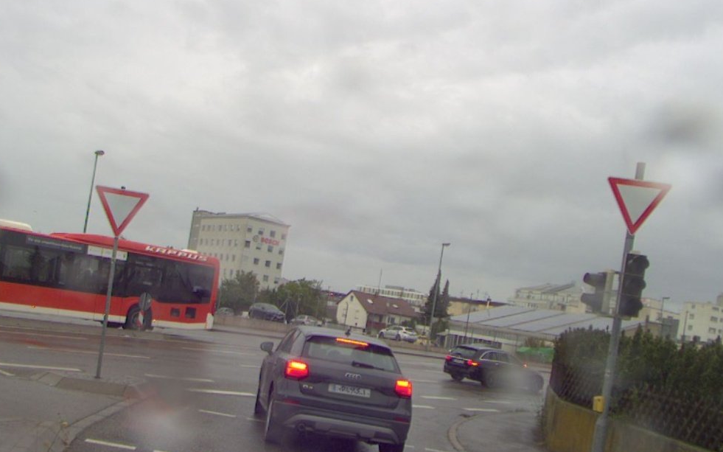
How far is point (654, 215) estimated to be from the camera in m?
10.4

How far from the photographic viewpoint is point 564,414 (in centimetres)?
1258

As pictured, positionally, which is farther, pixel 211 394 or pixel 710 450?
pixel 211 394

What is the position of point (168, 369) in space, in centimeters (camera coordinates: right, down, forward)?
(-434, 309, 1579)

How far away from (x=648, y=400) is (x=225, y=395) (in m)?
7.21

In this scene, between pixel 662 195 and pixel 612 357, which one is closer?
pixel 662 195

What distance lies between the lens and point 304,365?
8.65 metres

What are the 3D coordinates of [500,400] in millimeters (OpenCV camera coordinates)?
(4507, 5513, 23840)

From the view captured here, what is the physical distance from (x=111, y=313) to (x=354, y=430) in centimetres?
1877

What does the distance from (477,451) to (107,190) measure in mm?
7065

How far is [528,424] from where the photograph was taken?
17.4 metres

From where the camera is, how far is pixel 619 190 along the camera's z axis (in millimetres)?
10306

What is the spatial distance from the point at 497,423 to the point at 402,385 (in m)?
8.53

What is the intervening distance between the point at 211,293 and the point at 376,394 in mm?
20293

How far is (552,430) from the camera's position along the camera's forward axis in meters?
13.0

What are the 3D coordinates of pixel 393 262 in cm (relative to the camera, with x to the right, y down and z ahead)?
(36, 43, 867)

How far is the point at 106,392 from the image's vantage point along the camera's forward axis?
10.4m

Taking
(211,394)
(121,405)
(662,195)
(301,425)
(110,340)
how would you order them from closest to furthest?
1. (301,425)
2. (121,405)
3. (662,195)
4. (211,394)
5. (110,340)

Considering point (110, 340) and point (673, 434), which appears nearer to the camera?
point (673, 434)

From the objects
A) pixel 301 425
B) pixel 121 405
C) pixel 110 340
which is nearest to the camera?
pixel 301 425

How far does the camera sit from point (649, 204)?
10239mm

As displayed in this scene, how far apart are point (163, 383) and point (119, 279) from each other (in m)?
13.5

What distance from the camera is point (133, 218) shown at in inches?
438
